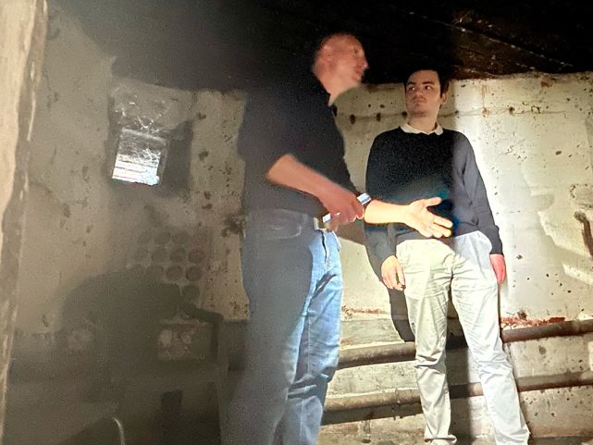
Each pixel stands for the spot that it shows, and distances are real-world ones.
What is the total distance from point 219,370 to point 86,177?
1625 millimetres

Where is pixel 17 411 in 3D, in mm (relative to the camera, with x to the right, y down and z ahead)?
(-1139, 780, 1870)

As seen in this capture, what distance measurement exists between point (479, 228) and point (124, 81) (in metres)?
2.73

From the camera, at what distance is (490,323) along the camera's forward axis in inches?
87.1

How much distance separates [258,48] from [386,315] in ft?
7.22

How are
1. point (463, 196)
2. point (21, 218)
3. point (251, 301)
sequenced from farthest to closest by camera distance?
point (463, 196), point (251, 301), point (21, 218)

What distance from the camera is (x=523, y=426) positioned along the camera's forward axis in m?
2.07

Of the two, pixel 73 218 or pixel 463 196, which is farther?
pixel 73 218

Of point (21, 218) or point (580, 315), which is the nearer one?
point (21, 218)

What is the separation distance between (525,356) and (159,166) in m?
3.07

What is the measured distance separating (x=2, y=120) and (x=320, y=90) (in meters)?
1.31

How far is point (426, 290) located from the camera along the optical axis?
243 cm

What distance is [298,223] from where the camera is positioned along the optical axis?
5.43 ft

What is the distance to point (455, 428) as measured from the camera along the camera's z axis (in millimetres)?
2853

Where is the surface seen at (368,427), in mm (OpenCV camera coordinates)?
(520, 1426, 2899)

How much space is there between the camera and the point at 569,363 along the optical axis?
2.88 metres

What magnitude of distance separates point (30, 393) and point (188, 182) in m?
1.70

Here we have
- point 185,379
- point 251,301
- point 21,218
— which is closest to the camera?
point 21,218

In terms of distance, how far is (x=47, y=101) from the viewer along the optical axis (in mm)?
2863

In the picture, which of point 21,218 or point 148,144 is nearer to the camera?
point 21,218

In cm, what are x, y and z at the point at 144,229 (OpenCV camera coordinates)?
(-111, 5, 327)

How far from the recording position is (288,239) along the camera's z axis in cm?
164

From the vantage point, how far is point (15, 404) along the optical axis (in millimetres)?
1979
